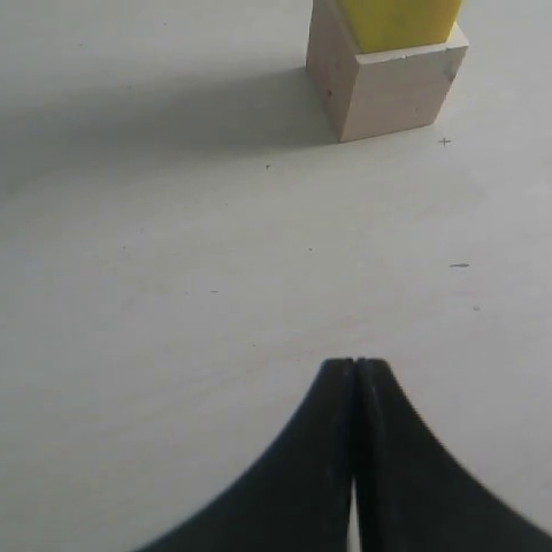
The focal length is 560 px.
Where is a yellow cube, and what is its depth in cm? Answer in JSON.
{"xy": [383, 23], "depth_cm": 33.9}
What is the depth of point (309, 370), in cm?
33.8
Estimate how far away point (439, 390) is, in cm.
34.6
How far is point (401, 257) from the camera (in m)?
0.385
